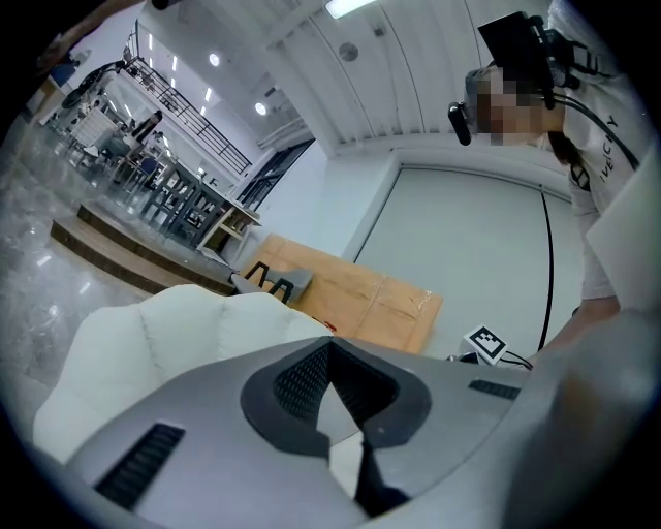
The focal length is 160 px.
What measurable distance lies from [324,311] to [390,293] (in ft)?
1.551

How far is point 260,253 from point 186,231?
1137 mm

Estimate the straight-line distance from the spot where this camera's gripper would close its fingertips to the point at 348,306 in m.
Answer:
0.953

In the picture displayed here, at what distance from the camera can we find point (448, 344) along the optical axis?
809 mm

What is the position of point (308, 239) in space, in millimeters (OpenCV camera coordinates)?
(-225, -249, 1579)

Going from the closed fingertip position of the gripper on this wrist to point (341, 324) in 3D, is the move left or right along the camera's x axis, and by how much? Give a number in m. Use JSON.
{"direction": "right", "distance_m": 0.065}

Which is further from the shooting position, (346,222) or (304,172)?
(304,172)

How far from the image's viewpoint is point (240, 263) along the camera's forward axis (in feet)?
5.890

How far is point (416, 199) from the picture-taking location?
1.396 metres

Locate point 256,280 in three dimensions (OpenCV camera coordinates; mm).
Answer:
(-673, 158, 1346)

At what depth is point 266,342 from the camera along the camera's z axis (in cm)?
39.5

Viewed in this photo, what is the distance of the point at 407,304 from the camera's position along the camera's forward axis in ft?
2.822

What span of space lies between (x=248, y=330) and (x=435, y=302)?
0.927m

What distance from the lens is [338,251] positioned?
4.339ft

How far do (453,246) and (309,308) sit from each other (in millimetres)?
1249

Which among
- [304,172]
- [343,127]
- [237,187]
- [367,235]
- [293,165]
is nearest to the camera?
[367,235]

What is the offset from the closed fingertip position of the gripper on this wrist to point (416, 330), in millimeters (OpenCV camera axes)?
(474, 320, 658)

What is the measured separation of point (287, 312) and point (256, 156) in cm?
770.5

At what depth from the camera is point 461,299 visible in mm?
888

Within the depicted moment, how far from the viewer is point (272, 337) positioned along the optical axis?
412mm

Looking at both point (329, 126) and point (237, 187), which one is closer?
point (329, 126)

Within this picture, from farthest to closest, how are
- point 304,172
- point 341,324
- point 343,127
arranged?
point 304,172 > point 343,127 > point 341,324

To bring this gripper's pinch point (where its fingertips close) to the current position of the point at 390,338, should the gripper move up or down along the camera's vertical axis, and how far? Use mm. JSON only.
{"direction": "down", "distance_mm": 378}

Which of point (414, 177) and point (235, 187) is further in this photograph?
point (235, 187)

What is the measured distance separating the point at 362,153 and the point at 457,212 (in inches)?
59.22

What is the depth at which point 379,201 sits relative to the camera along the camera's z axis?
1498mm

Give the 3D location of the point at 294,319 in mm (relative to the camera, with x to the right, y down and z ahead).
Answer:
(-118, 188, 495)
